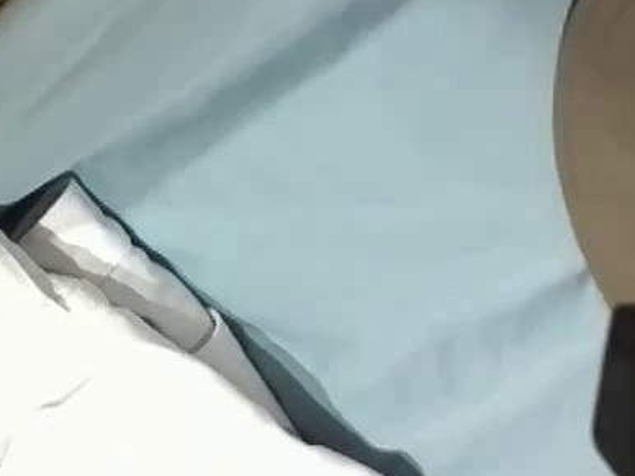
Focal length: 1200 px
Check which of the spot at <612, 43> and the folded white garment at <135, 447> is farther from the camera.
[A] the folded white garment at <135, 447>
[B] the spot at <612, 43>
[A] the folded white garment at <135, 447>
